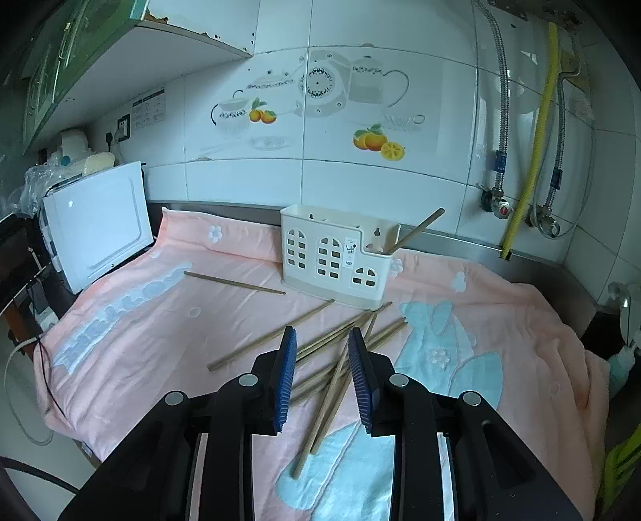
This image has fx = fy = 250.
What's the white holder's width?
7.4 inches
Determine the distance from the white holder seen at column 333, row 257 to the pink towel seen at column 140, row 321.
13.9 inches
